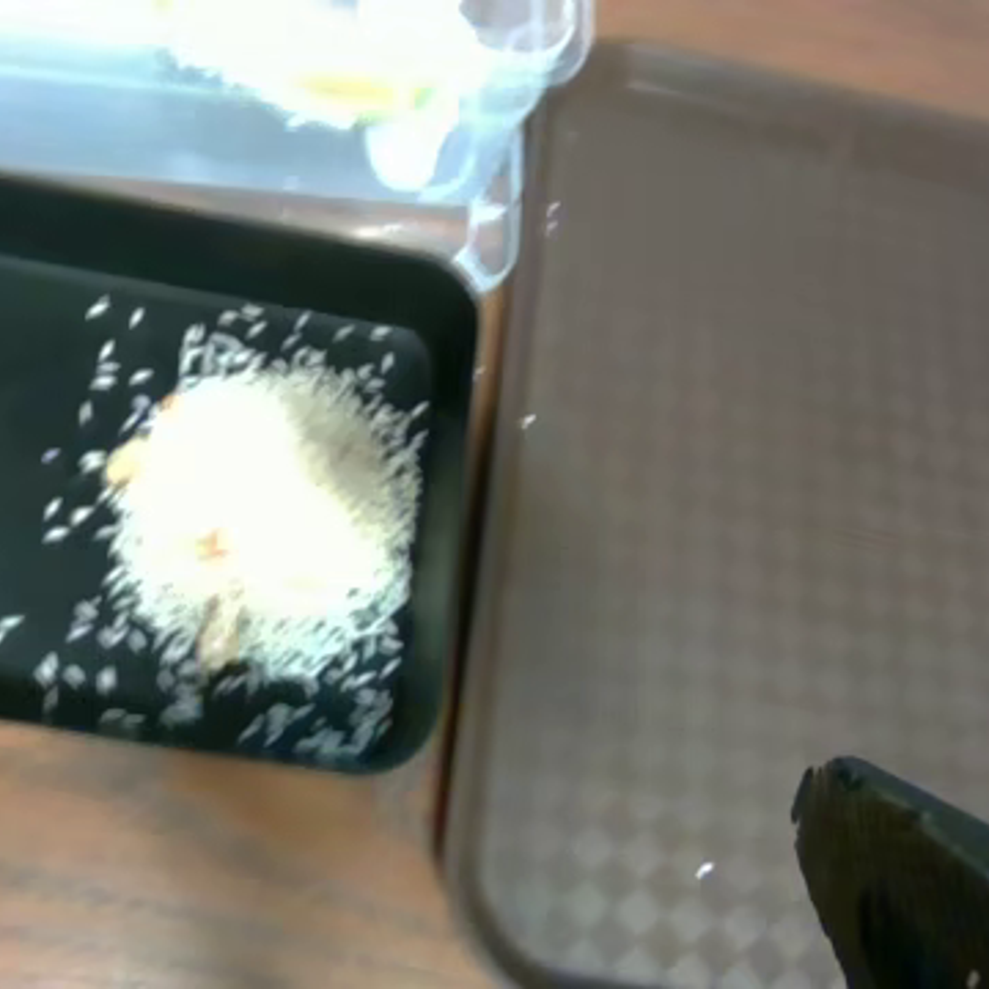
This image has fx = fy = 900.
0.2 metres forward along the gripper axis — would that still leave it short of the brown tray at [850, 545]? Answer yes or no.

yes

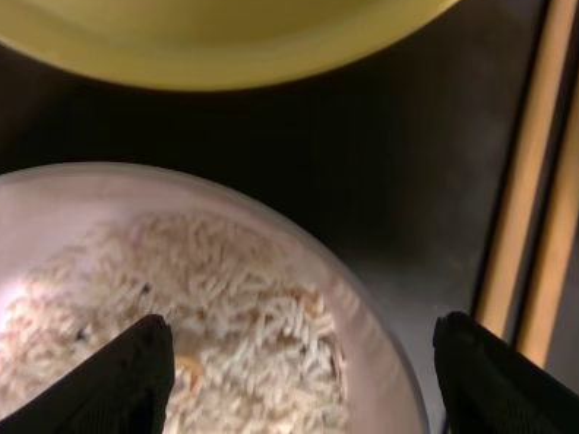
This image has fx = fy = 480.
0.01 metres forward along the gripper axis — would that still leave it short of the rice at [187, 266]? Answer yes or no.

yes

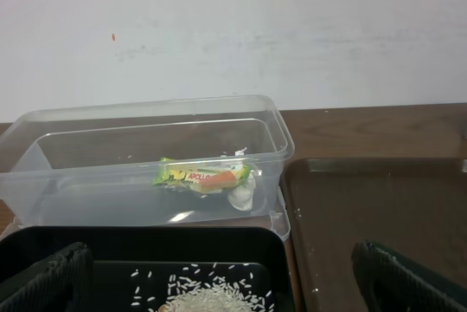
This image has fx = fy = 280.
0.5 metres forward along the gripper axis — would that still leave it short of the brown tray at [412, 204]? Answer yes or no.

no

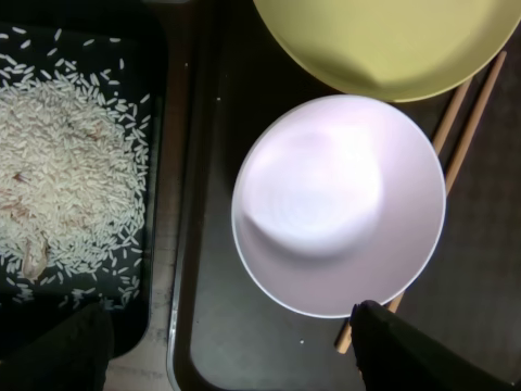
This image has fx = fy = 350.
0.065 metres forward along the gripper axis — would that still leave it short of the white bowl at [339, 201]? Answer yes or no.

yes

